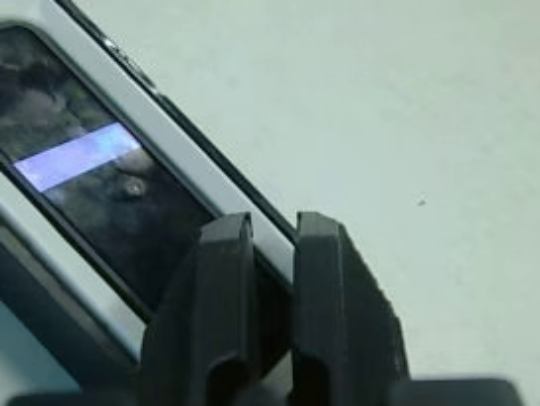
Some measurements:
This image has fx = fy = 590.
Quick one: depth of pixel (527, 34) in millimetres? Along the camera's viewing axis, pixel (527, 34) is 283 millimetres out.
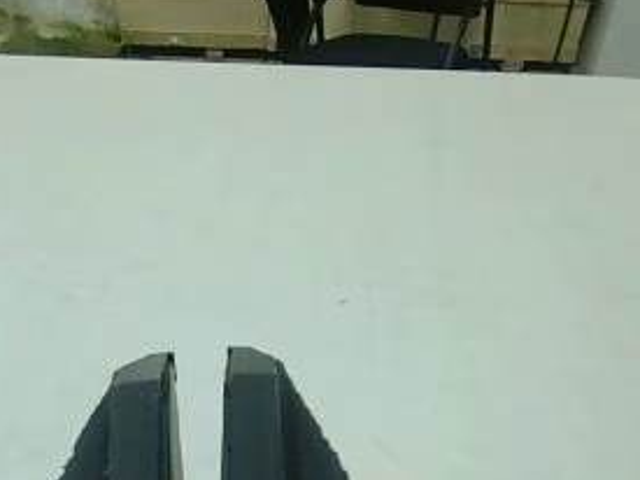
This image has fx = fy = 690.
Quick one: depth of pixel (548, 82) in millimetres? Along the camera's viewing axis, pixel (548, 82) is 623 millimetres out.
